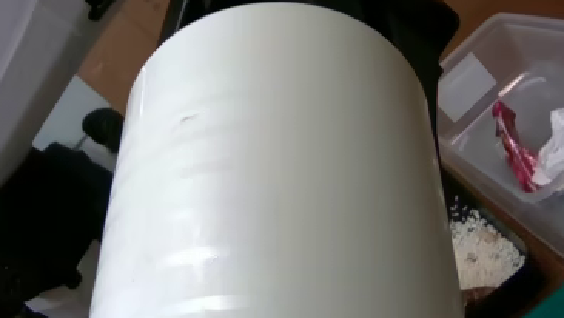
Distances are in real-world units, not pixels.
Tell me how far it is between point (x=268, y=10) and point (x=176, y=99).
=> 2.3 cm
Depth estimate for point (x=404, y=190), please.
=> 7.6 cm
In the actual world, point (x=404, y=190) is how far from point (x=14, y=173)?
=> 33.4 cm
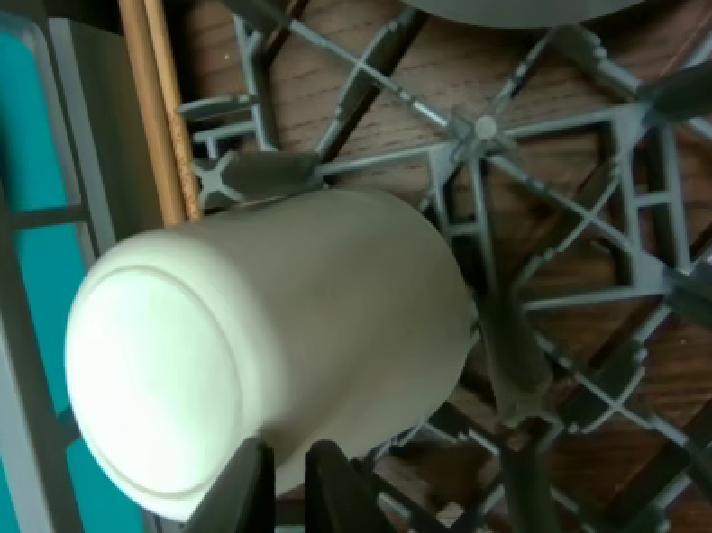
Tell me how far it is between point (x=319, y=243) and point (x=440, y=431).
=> 8.1 cm
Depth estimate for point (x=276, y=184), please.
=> 13.8 cm
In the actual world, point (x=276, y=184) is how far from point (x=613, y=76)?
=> 10.2 cm
